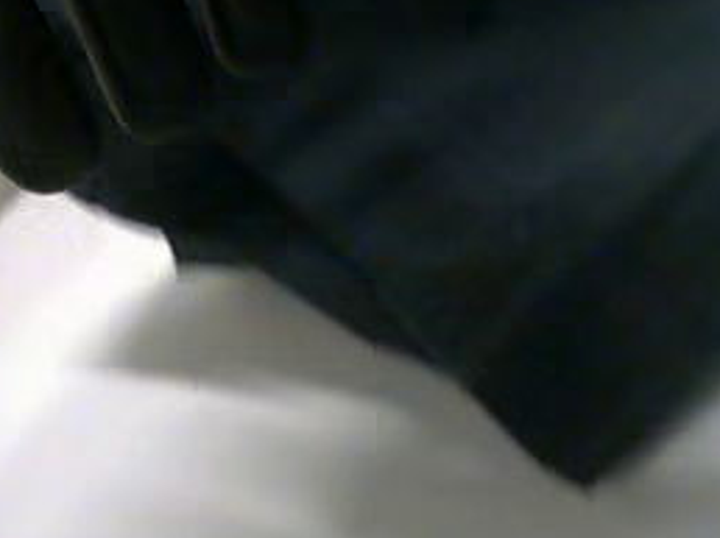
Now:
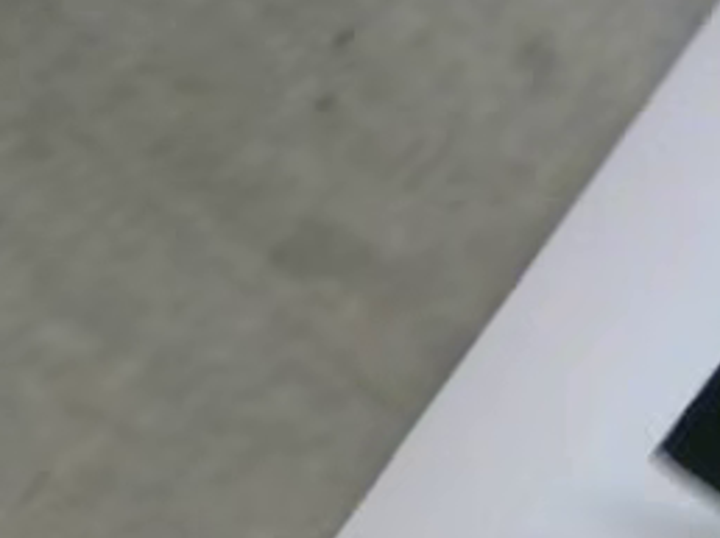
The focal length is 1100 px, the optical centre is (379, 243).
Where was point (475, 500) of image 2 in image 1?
[15, 290]
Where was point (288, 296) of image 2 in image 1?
out of view
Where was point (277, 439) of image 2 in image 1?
out of view
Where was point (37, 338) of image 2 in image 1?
out of view
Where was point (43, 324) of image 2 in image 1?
out of view
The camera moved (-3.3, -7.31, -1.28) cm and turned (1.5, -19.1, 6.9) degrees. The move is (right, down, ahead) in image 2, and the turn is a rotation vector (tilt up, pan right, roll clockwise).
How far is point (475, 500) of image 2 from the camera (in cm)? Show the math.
Match in image 1: (15, 290)
Lens distortion: small
Without the rotation = (15, 290) rotated by (-1.5, 19.1, -6.9) degrees = (403, 336)
Parallax in y = 336 - 500 = -164 px
Pixels from centre = 336 - 243 = 93 px
Depth = (focal length × move down - pixels from centre × move ahead) / parallax = (1100 × (-7.31) - 93 × (-1.28)) / (-164) = (-8041 - (-119.04)) / (-164) = -7921.96 / (-164) = 48.3 cm
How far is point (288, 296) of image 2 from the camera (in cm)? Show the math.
Match in image 1: out of view, so can't triangulate
Estimated depth ≈ 59.8 cm
